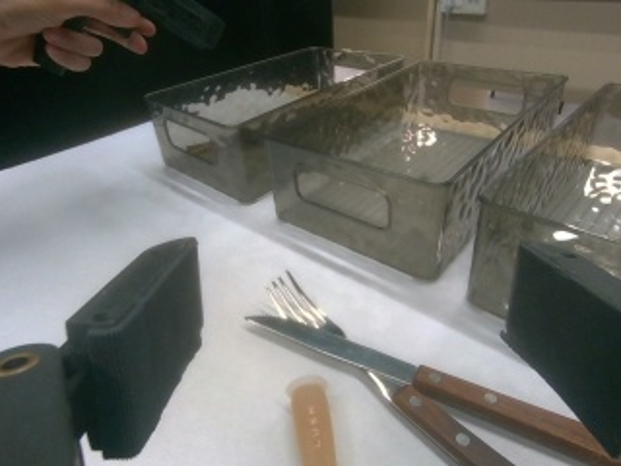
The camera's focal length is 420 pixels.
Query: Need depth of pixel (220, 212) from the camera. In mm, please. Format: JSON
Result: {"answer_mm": 383}
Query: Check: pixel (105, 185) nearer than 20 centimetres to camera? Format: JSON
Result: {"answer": false}
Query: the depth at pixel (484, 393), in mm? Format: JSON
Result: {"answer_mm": 203}
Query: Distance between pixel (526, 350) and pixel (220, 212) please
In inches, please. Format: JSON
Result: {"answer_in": 12.7}
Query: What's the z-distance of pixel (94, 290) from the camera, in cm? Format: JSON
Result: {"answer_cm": 30.8}
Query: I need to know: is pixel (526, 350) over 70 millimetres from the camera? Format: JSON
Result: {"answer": true}
